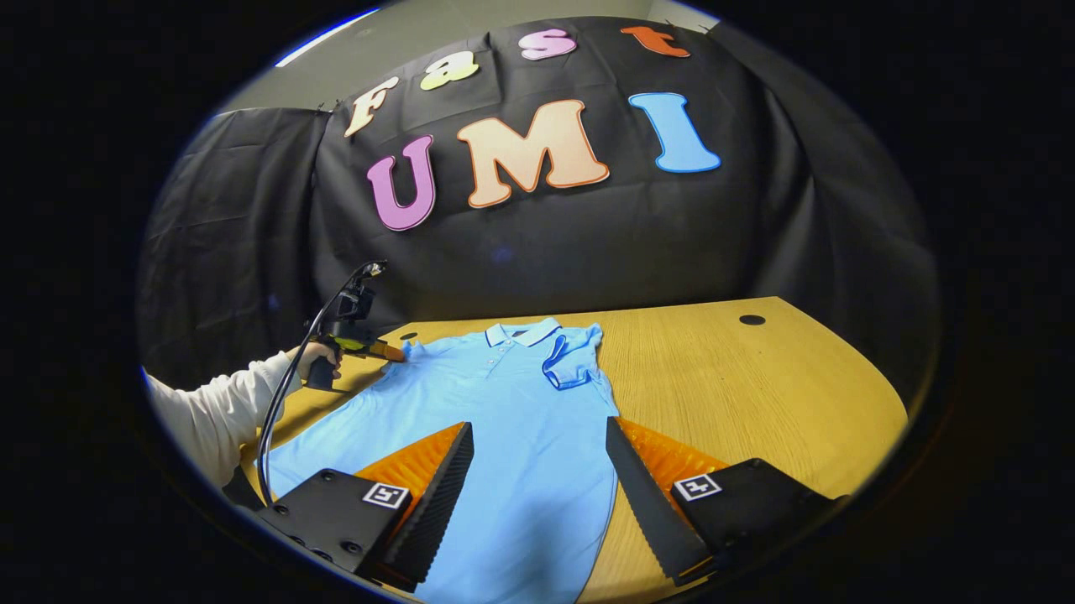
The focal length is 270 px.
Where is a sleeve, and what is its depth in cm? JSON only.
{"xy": [568, 367], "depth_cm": 36.5}
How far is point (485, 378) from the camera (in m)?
0.394
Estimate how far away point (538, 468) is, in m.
0.208
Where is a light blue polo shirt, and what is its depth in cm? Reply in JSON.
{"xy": [498, 378], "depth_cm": 39.0}
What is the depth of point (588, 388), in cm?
32.5
